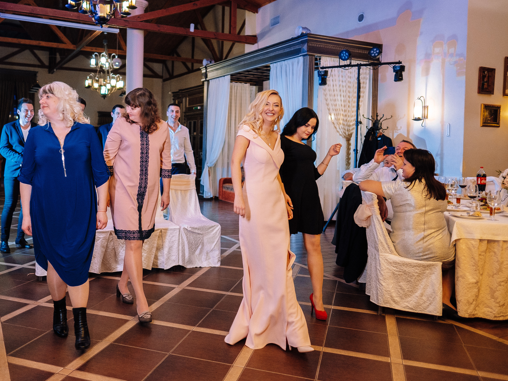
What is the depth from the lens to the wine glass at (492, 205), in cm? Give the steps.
Opposite edges: (496, 191), (496, 220)
Real size across the line of sight: about 22.3 cm
Size in pixels = 220 - 191 = 29 px
Focal length: about 450 px
Depth = focal length * real size / size in pixels = 450 * 22.3 / 29 = 346.0 cm
